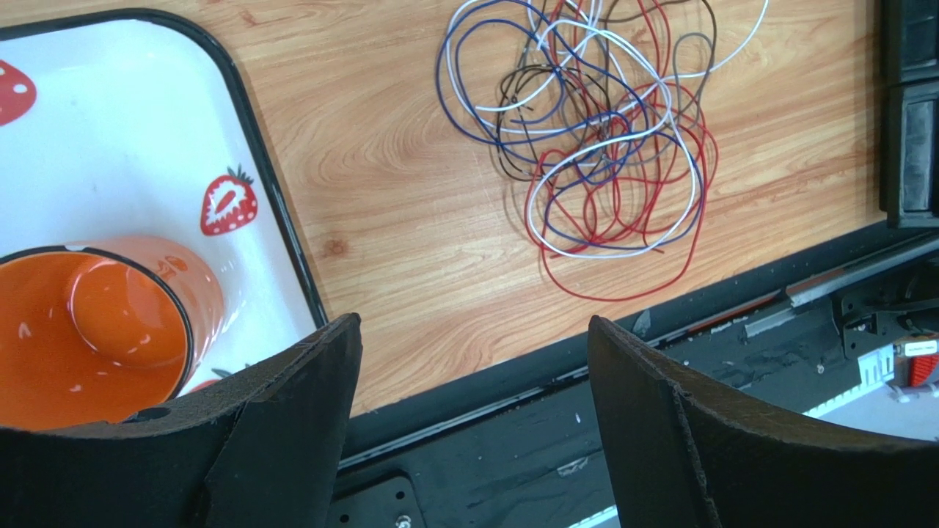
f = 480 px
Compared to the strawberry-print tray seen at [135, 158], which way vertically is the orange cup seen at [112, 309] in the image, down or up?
down
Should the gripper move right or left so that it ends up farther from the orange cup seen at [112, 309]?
right
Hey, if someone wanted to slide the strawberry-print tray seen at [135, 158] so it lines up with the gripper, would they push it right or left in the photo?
right
